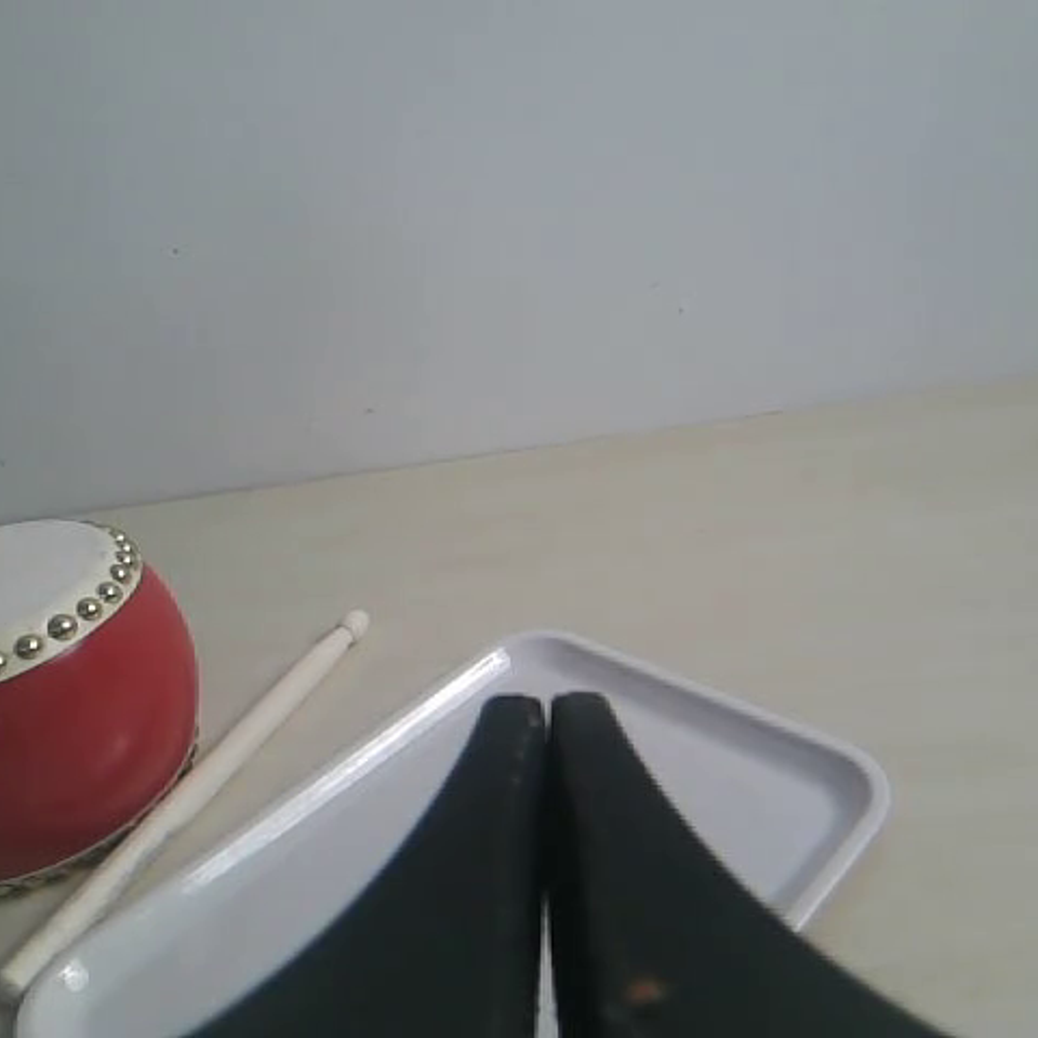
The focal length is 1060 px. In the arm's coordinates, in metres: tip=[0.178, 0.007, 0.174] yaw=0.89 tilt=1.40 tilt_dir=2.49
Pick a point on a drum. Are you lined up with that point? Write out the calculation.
Drum: at (11, 701)
Going straight down, the gripper lands: below the picture
Gap right in the picture: about -0.205 m
Gap up in the picture: about 0.201 m
Picture right, in the arm's axes = (cos(yaw), sin(yaw)) = (cos(0.89), sin(0.89)) = (0.629, 0.777)
Picture up, in the arm's axes = (-sin(yaw), cos(yaw)) = (-0.777, 0.629)
Move = gap right * picture right + gap up * picture up = -0.205 * (0.629, 0.777) + 0.201 * (-0.777, 0.629) = (-0.285, -0.033) m
Target = tip + move = (0.178, 0.007) + (-0.285, -0.033) = (-0.107, -0.026) m
Distance to move = sqrt((-0.285)^2 + (-0.033)^2) = 0.287 m
Lined up (within 0.02 m)? 0.287 >= 0.02, so no
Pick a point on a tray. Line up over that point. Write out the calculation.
Tray: at (801, 807)
Going straight down, the gripper lands: below the picture
Gap right in the picture: about 0.066 m
Gap up in the picture: about 0.189 m
Picture right, in the arm's axes = (cos(yaw), sin(yaw)) = (cos(0.89), sin(0.89)) = (0.629, 0.777)
Picture up, in the arm's axes = (-sin(yaw), cos(yaw)) = (-0.777, 0.629)
Move = gap right * picture right + gap up * picture up = 0.066 * (0.629, 0.777) + 0.189 * (-0.777, 0.629) = (-0.105, 0.170) m
Target = tip + move = (0.178, 0.007) + (-0.105, 0.170) = (0.073, 0.177) m
Distance to move = sqrt((-0.105)^2 + 0.170^2) = 0.200 m
Lined up before moving (within 0.02 m)? 0.200 >= 0.02, so no
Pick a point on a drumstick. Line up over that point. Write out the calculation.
Drumstick: at (197, 794)
Going straight down, the gripper lands: below the picture
Gap right in the picture: about -0.171 m
Gap up in the picture: about 0.228 m
Picture right, in the arm's axes = (cos(yaw), sin(yaw)) = (cos(0.89), sin(0.89)) = (0.629, 0.777)
Picture up, in the arm's axes = (-sin(yaw), cos(yaw)) = (-0.777, 0.629)
Move = gap right * picture right + gap up * picture up = -0.171 * (0.629, 0.777) + 0.228 * (-0.777, 0.629) = (-0.285, 0.011) m
Target = tip + move = (0.178, 0.007) + (-0.285, 0.011) = (-0.107, 0.018) m
Distance to move = sqrt((-0.285)^2 + 0.011^2) = 0.285 m
Lined up before moving (within 0.02 m)? 0.285 >= 0.02, so no
